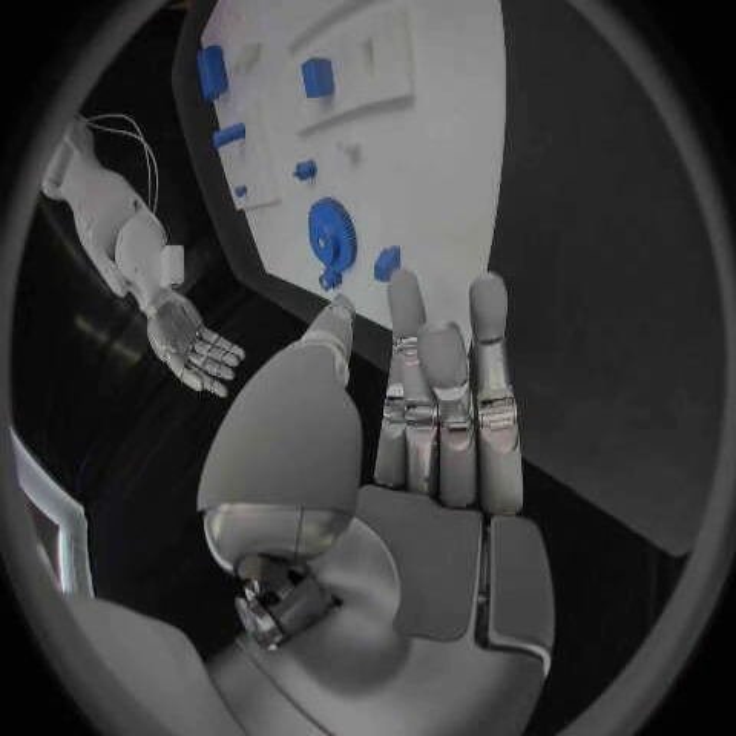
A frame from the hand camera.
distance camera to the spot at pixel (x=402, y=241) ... 0.151m
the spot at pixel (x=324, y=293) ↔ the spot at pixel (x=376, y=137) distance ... 0.181m
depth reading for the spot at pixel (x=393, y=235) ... 0.153m
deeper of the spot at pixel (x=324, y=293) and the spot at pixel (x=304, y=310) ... the spot at pixel (x=304, y=310)
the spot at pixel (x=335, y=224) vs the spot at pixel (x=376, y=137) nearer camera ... the spot at pixel (x=376, y=137)
